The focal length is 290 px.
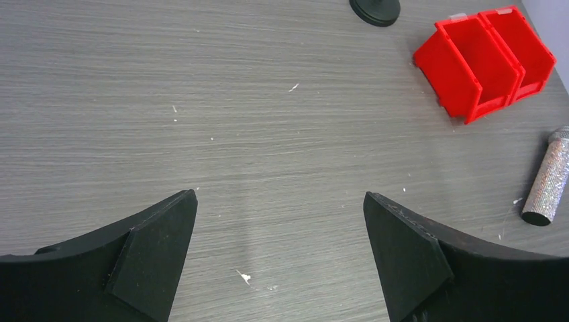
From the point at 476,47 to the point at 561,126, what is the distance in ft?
0.91

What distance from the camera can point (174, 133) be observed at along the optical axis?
395 mm

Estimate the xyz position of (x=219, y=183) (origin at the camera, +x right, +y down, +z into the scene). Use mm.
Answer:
(-86, 29, 385)

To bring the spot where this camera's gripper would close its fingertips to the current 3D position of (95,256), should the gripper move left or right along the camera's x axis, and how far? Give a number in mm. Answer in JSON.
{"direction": "left", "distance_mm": 43}

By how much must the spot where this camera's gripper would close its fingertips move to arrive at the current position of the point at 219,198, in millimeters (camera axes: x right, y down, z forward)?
(-82, 29, 229)

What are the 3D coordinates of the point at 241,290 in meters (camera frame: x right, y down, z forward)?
(-0.052, 0.155, 0.349)

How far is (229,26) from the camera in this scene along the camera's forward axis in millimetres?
480

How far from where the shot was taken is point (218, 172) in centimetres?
39.0

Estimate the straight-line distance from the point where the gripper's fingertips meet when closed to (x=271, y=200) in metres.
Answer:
0.25

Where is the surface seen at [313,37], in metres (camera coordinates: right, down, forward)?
(0.051, -0.224, 0.519)

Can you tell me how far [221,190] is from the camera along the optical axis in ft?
1.25

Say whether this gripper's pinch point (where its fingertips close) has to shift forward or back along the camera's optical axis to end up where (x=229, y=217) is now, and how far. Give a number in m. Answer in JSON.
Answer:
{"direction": "forward", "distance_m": 0.224}

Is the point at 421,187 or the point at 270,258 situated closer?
the point at 270,258

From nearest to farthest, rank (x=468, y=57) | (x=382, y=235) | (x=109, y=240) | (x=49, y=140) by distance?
(x=109, y=240) < (x=382, y=235) < (x=49, y=140) < (x=468, y=57)

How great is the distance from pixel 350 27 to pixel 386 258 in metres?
0.54

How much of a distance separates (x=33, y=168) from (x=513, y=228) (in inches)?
27.89

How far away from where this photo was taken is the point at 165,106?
404 mm

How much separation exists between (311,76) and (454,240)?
439 mm

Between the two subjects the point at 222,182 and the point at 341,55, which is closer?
the point at 222,182

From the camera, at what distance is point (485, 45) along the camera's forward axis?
536mm

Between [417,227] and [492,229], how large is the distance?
0.50m

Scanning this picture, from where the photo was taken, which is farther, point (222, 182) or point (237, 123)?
point (237, 123)

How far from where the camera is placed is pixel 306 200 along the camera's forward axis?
409 mm

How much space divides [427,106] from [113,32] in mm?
537

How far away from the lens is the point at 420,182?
0.47 m

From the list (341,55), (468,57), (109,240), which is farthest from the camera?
(468,57)

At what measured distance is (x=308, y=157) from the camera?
1.424 ft
